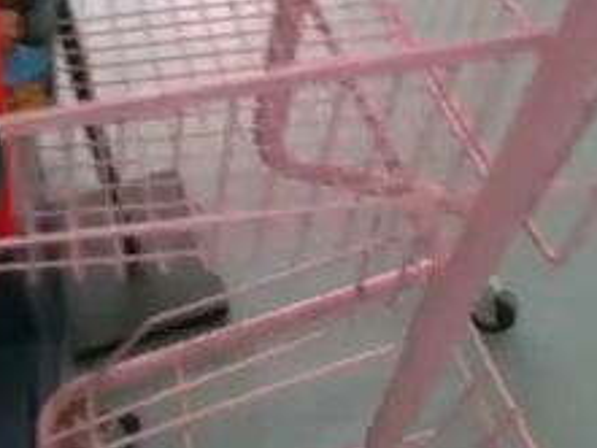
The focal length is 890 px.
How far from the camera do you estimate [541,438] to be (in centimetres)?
114.2

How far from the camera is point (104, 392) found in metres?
1.094

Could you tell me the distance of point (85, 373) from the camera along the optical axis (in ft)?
3.770

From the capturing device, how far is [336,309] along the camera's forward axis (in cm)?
114.9

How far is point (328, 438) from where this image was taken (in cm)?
108.2

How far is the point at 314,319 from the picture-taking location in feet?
3.650

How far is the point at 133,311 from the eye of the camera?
1197 millimetres

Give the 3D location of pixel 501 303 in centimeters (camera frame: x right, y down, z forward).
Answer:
(27.4, 10.9, 124.8)

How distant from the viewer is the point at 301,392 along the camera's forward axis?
1.119m

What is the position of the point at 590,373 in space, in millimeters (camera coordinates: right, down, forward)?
(379, 197, 1201)

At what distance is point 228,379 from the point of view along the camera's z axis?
3.744 feet
